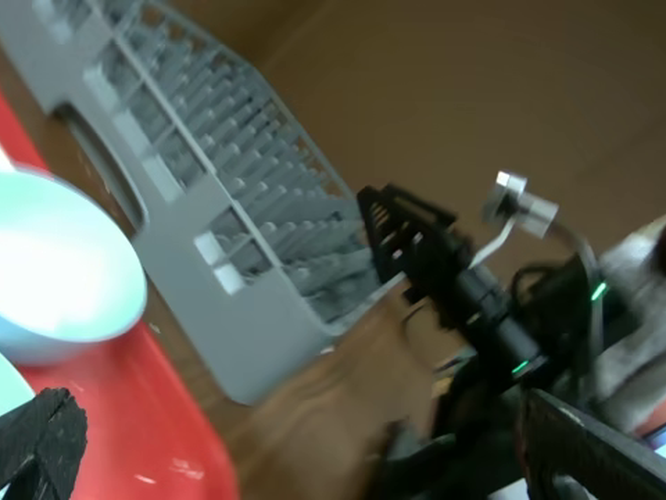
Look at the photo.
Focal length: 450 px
Give the depth of point (362, 477) relative to the camera. [millimetres]
Answer: It's 443 mm away.
Depth of point (530, 281) minus depth of point (566, 442) in millimetres?
Answer: It's 340 mm deeper.
Could you tell me how far apart point (28, 27) and point (397, 343) really are in millimetres?
Answer: Close to 679 mm.
How far away does point (397, 343) sit from the point where this was shot in millimetres?
Answer: 803 mm.
Distance from point (566, 442) to point (362, 477) in millimetres?
Answer: Roughly 410 mm in a straight line.
